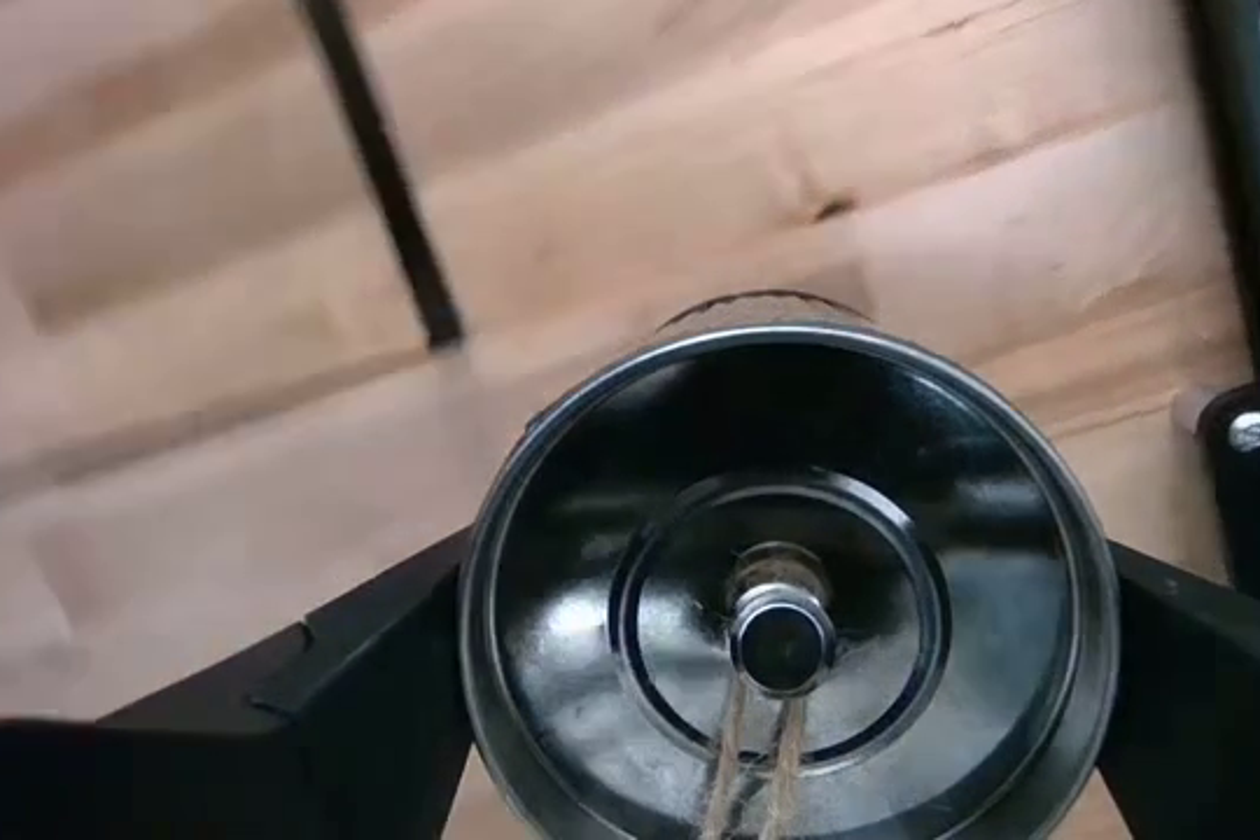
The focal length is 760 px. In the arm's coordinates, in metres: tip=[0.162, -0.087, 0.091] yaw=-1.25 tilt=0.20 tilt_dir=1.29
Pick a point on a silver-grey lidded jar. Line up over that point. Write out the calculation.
Silver-grey lidded jar: pixel (780, 582)
Going straight down, the gripper lands at: (778, 550)
Offset right in the picture ≈ 0.003 m
Offset up in the picture ≈ 0.009 m, after correcting for the viewing angle (in raw pixels, the point is below the landing spot)
Picture right, in the arm's axes = (cos(yaw), sin(yaw)) = (cos(-1.25), sin(-1.25)) = (0.315, -0.949)
Picture up, in the arm's axes = (-sin(yaw), cos(yaw)) = (0.949, 0.315)
Move = offset right × picture right + offset up × picture up = 0.003 × (0.315, -0.949) + 0.009 × (0.949, 0.315) = (0.009, 0.000) m
Target = tip + move = (0.162, -0.087) + (0.009, 0.000) = (0.171, -0.087) m
Distance to move = √(0.009² + 0.000²) = 0.009 m
Already lined up (within 0.02 m)? 0.009 < 0.02, so yes
